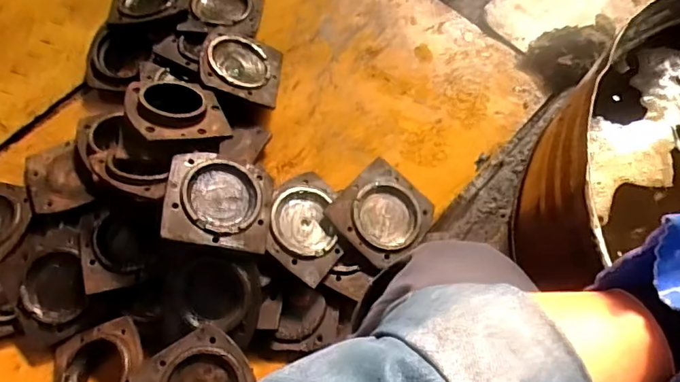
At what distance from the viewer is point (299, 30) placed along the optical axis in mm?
1054

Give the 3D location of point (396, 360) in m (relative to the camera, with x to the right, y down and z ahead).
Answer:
(0.024, 0.073, 0.213)

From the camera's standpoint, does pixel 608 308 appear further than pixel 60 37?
No

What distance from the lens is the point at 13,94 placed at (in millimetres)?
1089

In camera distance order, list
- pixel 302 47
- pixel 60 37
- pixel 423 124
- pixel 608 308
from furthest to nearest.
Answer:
pixel 60 37 > pixel 302 47 > pixel 423 124 > pixel 608 308

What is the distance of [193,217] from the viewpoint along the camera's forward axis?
0.736 m

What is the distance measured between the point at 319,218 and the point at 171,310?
277mm

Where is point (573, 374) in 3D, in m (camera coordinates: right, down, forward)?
(0.107, 0.084, 0.227)

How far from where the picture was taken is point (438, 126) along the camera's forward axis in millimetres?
933

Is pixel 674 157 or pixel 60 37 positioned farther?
pixel 60 37

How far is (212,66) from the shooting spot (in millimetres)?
931

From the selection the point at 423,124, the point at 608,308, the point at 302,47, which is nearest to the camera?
the point at 608,308

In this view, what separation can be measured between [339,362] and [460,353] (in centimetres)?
5.4

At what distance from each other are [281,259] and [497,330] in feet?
1.871

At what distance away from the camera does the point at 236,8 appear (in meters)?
1.070

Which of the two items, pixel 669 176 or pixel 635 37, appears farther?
pixel 635 37

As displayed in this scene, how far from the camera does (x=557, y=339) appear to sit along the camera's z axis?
0.233 meters

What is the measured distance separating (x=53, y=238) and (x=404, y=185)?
639mm

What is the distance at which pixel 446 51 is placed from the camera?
39.55 inches

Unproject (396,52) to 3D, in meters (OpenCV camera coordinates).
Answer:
(0.115, -0.283, 1.011)

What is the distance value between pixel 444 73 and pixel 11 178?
91.9cm

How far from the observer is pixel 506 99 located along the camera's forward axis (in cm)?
94.7

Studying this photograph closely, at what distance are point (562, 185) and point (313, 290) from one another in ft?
1.427
